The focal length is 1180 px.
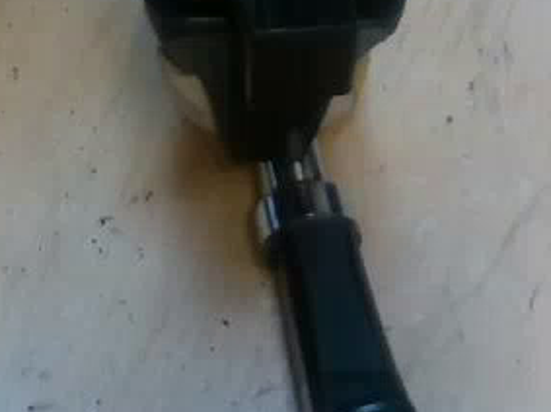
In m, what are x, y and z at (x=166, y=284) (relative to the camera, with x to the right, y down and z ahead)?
(-0.029, 0.021, 0.317)

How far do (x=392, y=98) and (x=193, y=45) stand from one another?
0.097m

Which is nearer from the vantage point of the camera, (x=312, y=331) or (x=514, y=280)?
(x=312, y=331)

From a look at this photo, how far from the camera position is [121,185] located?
0.329 m

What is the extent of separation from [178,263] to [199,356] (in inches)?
1.07

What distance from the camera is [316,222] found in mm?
296

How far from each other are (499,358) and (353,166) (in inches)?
2.67

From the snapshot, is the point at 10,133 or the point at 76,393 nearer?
the point at 76,393

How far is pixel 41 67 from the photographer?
0.346m

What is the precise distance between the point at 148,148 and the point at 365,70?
0.067 m

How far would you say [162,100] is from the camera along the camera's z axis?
34.1 cm

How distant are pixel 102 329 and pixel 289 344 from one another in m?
0.049

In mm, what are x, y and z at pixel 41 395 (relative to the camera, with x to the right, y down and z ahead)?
(-60, 49, 303)

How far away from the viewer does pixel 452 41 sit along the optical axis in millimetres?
350

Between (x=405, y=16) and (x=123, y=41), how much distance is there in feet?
0.276

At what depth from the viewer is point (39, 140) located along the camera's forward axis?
33.6cm

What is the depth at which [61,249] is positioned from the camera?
0.321m

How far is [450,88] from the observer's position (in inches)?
13.51

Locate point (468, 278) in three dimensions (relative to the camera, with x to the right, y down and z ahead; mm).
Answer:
(52, 20, 317)

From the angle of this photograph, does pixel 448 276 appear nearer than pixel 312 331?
No

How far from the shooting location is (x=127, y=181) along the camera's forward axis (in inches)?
13.00
